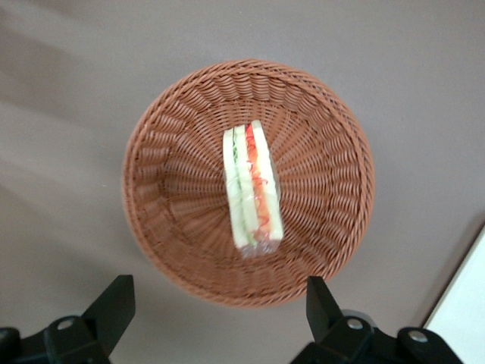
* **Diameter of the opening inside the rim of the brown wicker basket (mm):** 273
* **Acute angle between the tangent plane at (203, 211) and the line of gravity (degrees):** 85
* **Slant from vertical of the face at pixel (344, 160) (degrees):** 26
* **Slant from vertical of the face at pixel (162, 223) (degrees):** 36
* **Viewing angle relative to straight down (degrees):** 10
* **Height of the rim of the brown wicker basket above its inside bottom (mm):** 45
